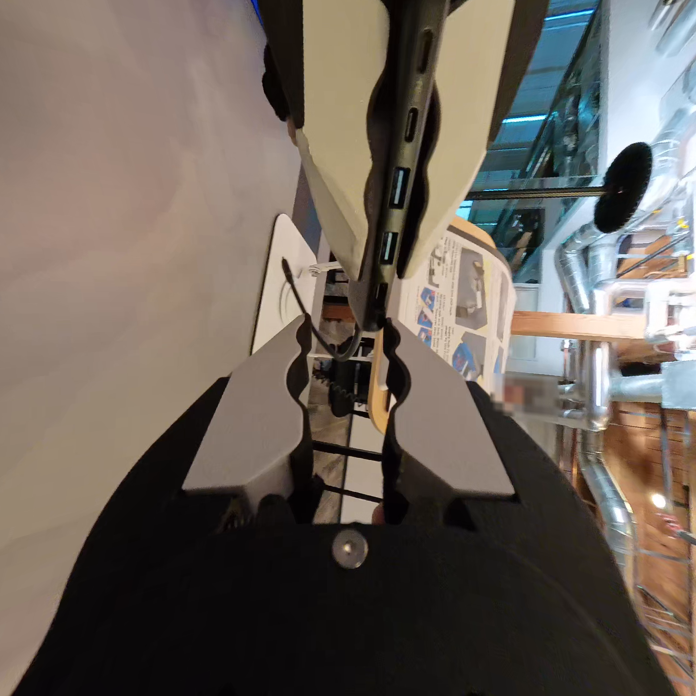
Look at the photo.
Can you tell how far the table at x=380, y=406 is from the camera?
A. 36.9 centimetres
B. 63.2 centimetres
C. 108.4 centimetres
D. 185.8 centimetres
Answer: A.
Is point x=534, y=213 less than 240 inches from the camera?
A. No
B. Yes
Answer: B.
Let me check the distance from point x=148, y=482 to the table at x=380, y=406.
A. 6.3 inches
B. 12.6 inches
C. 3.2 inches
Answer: B.
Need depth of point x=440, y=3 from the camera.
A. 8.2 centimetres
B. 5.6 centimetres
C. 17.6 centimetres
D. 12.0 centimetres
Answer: A.
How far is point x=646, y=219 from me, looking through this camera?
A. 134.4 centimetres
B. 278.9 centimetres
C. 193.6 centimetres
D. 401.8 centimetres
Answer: B.
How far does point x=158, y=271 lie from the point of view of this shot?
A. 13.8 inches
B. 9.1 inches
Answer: B.
